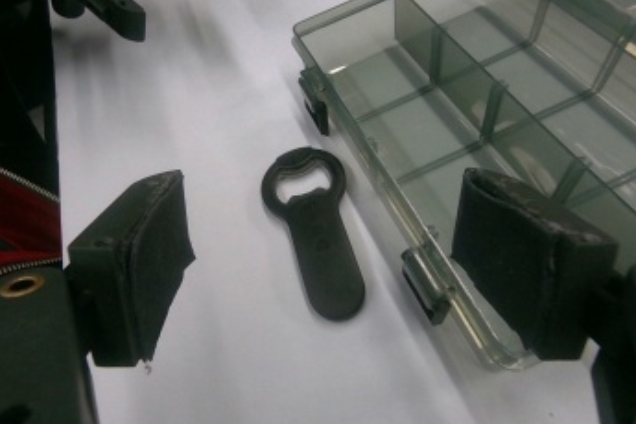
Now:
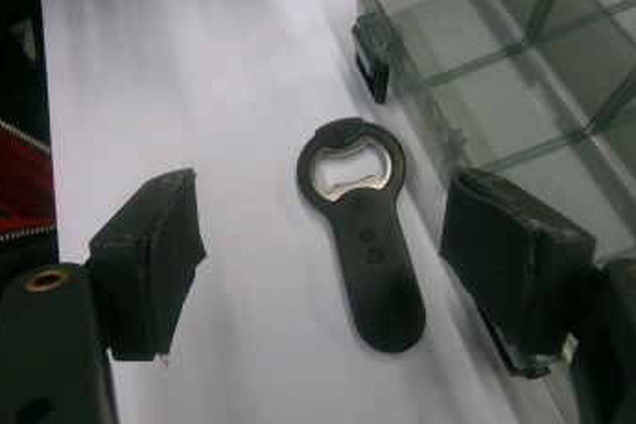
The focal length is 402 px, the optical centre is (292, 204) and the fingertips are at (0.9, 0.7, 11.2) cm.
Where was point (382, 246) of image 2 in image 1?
[328, 237]
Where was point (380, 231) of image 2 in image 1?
[326, 226]
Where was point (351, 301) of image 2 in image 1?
[306, 283]
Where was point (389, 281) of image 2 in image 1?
[335, 263]
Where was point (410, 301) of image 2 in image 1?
[352, 277]
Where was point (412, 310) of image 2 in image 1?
[354, 284]
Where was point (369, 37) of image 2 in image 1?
[309, 84]
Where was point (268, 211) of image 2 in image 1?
[239, 222]
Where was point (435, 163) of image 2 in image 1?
[370, 175]
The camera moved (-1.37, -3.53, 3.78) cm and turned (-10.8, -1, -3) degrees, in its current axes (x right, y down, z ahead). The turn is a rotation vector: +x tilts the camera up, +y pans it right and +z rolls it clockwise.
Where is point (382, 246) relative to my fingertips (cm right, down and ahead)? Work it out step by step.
Same point in image 1: (328, 237)
Lens distortion: small
Without the rotation = (328, 237) rotated by (10.8, 1, 3) degrees = (335, 163)
Parallax in y = 163 - 246 = -83 px
Pixels from centre = 163 - 204 = -41 px
Depth = (focal length × move down - pixels from centre × move ahead) / parallax = (402 × (-3.53) - (-41) × 3.78) / (-83) = (-1419.06 - (-154.98)) / (-83) = -1264.08 / (-83) = 15.2 cm
Right of the camera = (x - centre x) × depth / focal length = (382 - 292) × 15.2 / 402 = 3.4 cm
Down from the camera = (y - centre y) × depth / focal length = (246 - 204) × 15.2 / 402 = 1.6 cm
Offset = (right, down, depth) - fingertips = (3.4, 1.6, 15.2) - (0.9, 0.7, 11.2) = (2.5, 0.9, 4.0) cm
Between the fingers? no
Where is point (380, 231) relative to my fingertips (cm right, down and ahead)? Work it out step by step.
Same point in image 1: (326, 226)
Lens distortion: small
Without the rotation = (326, 226) rotated by (10.8, 1, 3) degrees = (334, 152)
Parallax in y = 152 - 231 = -79 px
Pixels from centre = 152 - 204 = -52 px
Depth = (focal length × move down - pixels from centre × move ahead) / parallax = (402 × (-3.53) - (-52) × 3.78) / (-79) = (-1419.06 - (-196.56)) / (-79) = -1222.5 / (-79) = 15.5 cm
Right of the camera = (x - centre x) × depth / focal length = (380 - 292) × 15.5 / 402 = 3.4 cm
Down from the camera = (y - centre y) × depth / focal length = (231 - 204) × 15.5 / 402 = 1.0 cm
Offset = (right, down, depth) - fingertips = (3.4, 1.0, 15.5) - (0.9, 0.7, 11.2) = (2.5, 0.3, 4.3) cm
Between the fingers? no
